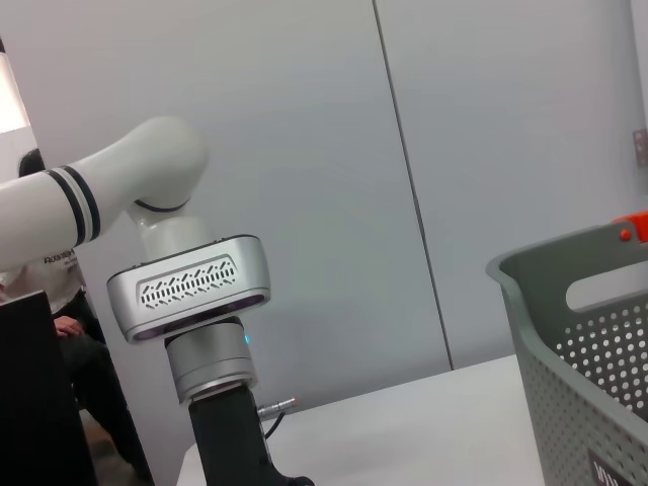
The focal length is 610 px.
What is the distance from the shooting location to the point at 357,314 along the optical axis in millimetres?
739

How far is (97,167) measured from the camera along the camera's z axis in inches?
16.85

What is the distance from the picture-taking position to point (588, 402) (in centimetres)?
31.4

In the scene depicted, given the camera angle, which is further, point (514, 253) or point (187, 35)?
point (187, 35)

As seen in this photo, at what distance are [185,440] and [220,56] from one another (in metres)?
0.456

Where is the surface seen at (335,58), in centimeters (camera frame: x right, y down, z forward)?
(0.6, -20.7, 67.6)

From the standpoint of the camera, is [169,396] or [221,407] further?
[169,396]

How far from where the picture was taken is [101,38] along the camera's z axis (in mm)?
658

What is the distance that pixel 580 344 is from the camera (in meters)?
0.494

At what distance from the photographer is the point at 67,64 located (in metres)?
0.660

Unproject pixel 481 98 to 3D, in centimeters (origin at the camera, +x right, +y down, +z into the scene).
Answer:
(17.1, -16.8, 69.8)

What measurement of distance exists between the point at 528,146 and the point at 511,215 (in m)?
0.081

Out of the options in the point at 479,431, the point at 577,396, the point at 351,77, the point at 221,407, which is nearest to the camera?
the point at 577,396

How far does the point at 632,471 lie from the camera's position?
0.987ft

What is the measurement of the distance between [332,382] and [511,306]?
15.49 inches

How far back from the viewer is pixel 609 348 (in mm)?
499

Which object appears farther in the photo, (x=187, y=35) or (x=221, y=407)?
(x=187, y=35)

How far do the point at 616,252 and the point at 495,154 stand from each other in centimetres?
26.1

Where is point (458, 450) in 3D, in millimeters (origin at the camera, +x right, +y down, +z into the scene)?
(118, 187, 569)

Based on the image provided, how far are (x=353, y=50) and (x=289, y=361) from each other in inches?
14.58

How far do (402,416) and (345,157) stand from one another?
0.957ft

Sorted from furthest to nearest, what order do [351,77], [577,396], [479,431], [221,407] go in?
[351,77] → [479,431] → [221,407] → [577,396]

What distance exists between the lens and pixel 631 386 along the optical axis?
51.2cm
